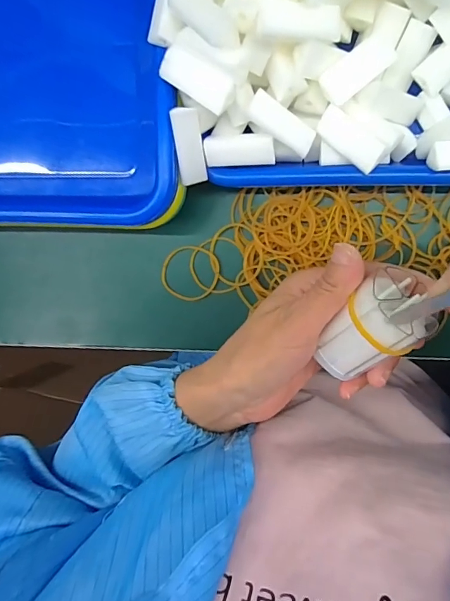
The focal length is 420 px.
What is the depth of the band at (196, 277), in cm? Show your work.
Edge pixels: (161, 281), (222, 266)
Real span ≈ 4.7 cm
Span in the image = √((222 − 161)² + (281 − 266)²) = 63 px
Depth = focal length × real span ÷ span in the image = 420 × 4.7 ÷ 63 = 31.3 cm
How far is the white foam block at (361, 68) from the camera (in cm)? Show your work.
Edge pixels: (324, 96), (387, 43)
Real span ≈ 4.9 cm
Span in the image = √((387 − 324)² + (96 − 43)²) = 82 px
Depth = focal length × real span ÷ span in the image = 420 × 4.9 ÷ 82 = 25.1 cm
